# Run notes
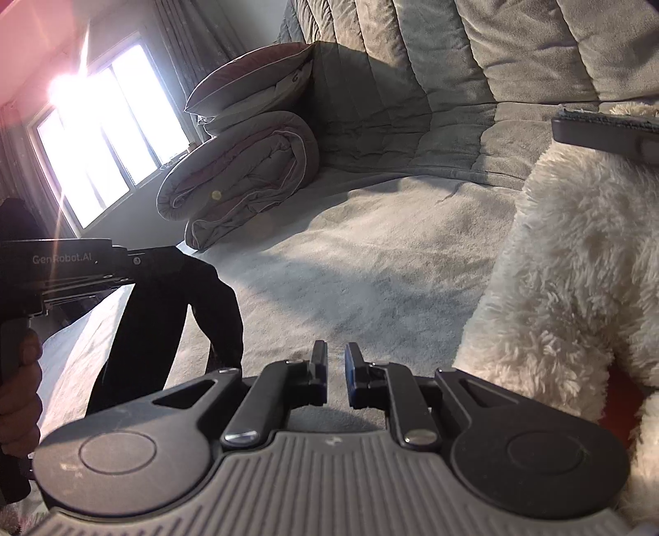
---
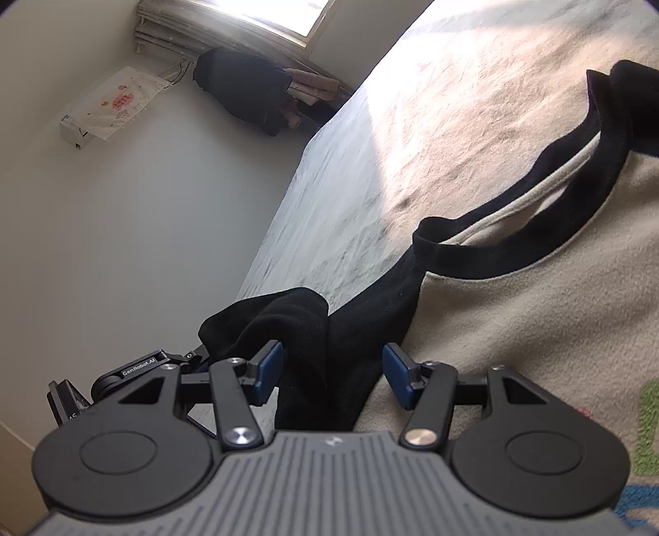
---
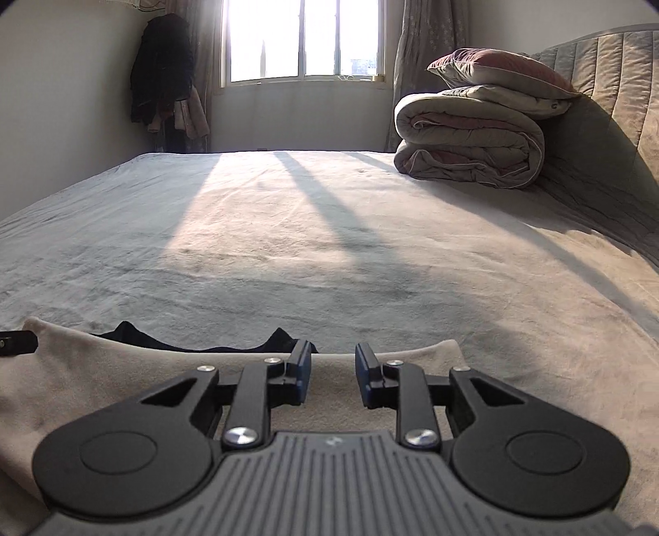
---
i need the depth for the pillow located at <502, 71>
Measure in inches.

26.0 in

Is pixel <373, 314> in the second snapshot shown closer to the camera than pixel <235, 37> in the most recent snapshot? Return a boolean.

True

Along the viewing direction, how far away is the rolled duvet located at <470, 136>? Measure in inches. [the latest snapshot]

31.6 in

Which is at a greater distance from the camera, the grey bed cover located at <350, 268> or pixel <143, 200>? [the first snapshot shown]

Pixel <143, 200>

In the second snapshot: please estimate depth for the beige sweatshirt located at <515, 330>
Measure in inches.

4.5 in

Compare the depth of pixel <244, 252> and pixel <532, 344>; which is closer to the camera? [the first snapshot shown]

Pixel <532, 344>

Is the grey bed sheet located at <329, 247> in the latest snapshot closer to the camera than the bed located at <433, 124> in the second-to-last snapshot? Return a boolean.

False

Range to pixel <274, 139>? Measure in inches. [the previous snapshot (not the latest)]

92.8 in

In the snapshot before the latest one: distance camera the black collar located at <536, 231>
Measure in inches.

4.8 in

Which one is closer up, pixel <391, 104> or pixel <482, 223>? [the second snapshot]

Pixel <482, 223>

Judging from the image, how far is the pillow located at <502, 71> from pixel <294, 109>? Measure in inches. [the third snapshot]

74.6 in

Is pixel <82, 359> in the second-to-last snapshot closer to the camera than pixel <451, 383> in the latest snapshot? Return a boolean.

False

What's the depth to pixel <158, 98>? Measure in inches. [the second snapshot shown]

75.1 in

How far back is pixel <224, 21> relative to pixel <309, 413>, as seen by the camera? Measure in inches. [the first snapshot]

59.8 in

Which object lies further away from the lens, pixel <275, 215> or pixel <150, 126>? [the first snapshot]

Pixel <150, 126>

